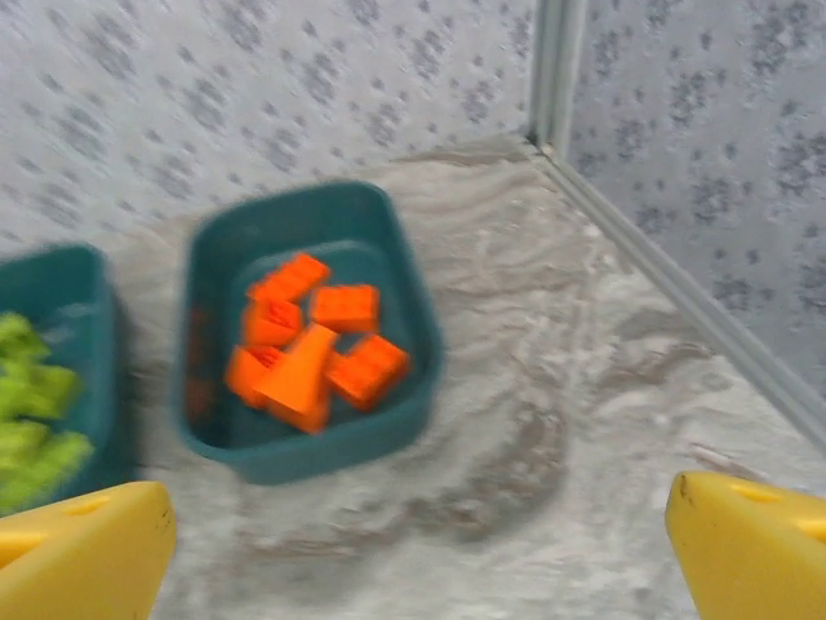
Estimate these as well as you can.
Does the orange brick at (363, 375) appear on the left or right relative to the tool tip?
Left.
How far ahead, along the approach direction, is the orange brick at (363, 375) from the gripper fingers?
22.1 centimetres.
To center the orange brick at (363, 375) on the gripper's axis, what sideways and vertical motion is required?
3.5 centimetres left; 11.3 centimetres down.
